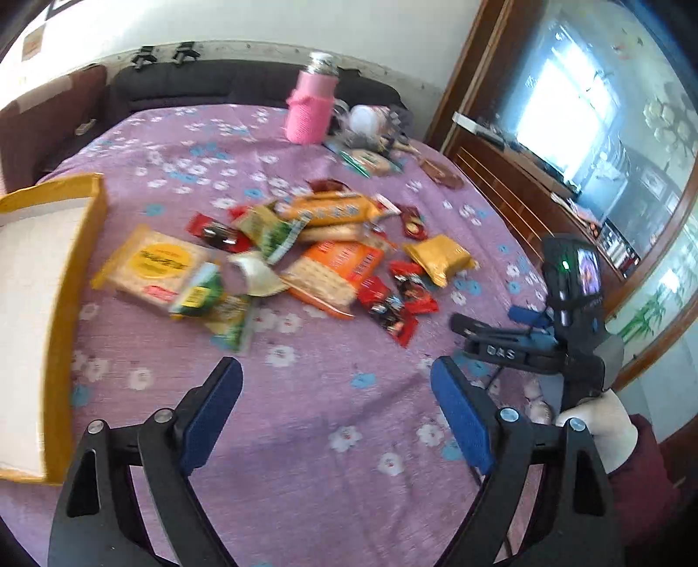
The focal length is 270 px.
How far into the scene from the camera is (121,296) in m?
0.173

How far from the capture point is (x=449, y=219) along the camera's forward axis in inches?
15.72

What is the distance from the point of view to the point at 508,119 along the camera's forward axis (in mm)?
1162

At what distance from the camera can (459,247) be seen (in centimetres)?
30.4

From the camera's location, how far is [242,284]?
221 millimetres

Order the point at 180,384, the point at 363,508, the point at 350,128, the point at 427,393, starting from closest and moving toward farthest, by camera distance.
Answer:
the point at 363,508
the point at 180,384
the point at 427,393
the point at 350,128

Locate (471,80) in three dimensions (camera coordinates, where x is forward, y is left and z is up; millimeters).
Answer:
(1153, -850, 1288)

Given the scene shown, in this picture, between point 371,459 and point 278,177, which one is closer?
point 371,459

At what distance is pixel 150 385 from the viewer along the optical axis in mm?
141

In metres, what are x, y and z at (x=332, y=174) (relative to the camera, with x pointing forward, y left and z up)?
(0.386, 0.005, 0.169)

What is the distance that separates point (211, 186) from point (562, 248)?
0.375 meters

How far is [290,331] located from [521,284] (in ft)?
1.135

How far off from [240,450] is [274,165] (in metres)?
0.362

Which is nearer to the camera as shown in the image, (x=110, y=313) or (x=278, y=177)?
(x=110, y=313)

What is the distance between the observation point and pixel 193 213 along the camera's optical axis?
10.32 inches

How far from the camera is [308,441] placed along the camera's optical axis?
0.151m

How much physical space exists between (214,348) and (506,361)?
216 mm
